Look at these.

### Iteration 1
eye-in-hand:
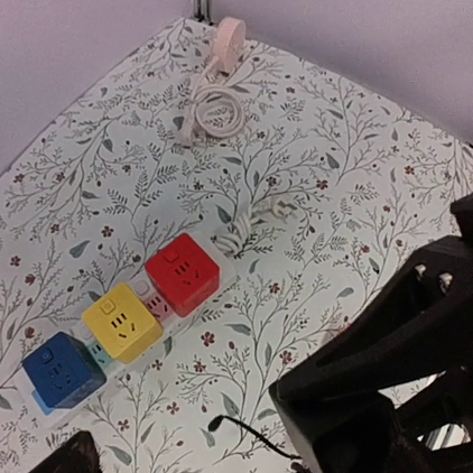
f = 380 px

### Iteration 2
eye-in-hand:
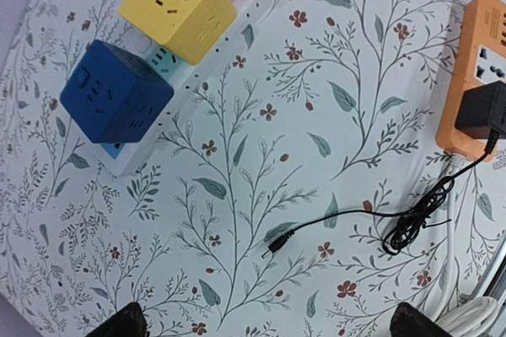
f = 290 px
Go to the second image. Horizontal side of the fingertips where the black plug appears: right
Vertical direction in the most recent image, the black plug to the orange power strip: up.
